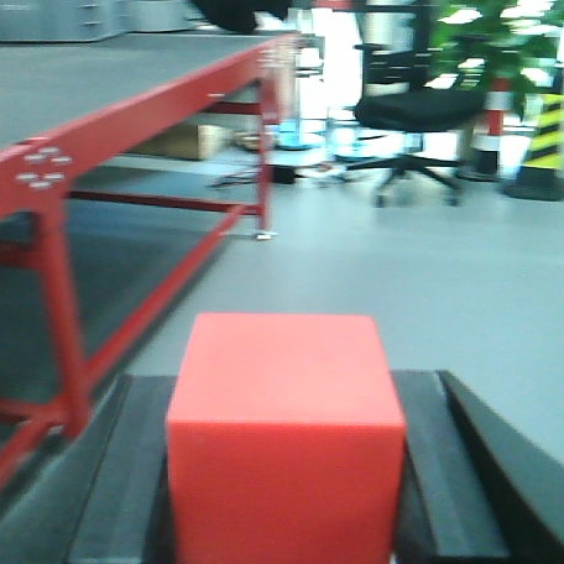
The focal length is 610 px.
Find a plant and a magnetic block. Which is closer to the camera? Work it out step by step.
Plant: pixel (502, 16), depth ≈ 314.6 cm
Magnetic block: pixel (285, 421), depth ≈ 8.4 cm
Comparison: 8.4 < 314.6
Closer: magnetic block
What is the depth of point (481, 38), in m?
2.874
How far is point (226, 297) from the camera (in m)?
2.168
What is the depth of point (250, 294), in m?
2.173
